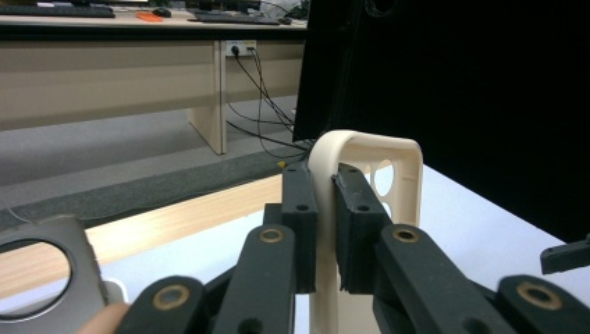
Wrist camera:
Query: Is it the case that the spot at [233, 149] is closer to the camera than the spot at [362, 99]?
1. Yes
2. No
Result: 2.
Query: For this image, determine the depth of the spot at [323, 290].
1. 0.1 m
2. 0.2 m
Result: 1.
Query: What depth would a depth sensor at the camera report for the spot at [132, 18]?
1. 2.0 m
2. 1.3 m
3. 0.8 m
Result: 2.
Query: What is the depth value of the spot at [120, 43]?
1. 0.8 m
2. 1.3 m
Result: 2.
